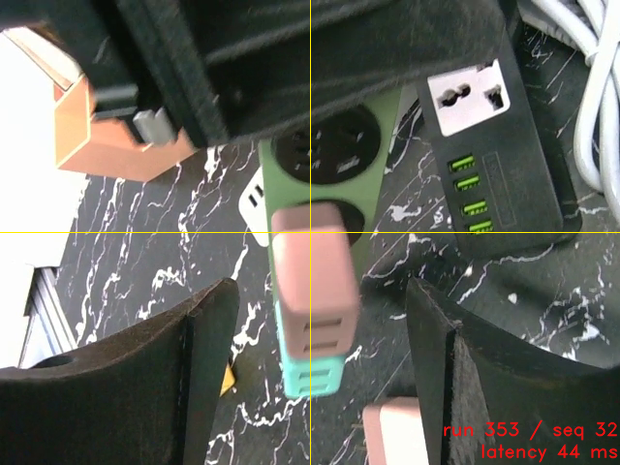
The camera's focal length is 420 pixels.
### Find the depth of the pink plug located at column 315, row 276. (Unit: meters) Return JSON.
{"answer_m": 0.140}

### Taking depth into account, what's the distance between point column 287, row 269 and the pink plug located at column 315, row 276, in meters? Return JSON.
{"answer_m": 0.010}

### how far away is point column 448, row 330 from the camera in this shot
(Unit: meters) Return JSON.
{"answer_m": 0.092}

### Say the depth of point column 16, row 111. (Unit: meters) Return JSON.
{"answer_m": 0.569}

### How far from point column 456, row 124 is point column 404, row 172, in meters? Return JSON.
{"answer_m": 0.063}

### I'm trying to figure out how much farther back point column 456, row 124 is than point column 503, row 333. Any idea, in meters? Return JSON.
{"answer_m": 0.106}

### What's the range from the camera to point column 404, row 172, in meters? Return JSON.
{"answer_m": 0.255}

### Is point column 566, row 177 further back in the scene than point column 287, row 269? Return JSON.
{"answer": true}

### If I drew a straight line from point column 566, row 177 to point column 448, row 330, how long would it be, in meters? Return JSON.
{"answer_m": 0.136}

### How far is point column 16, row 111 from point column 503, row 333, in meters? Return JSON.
{"answer_m": 0.662}

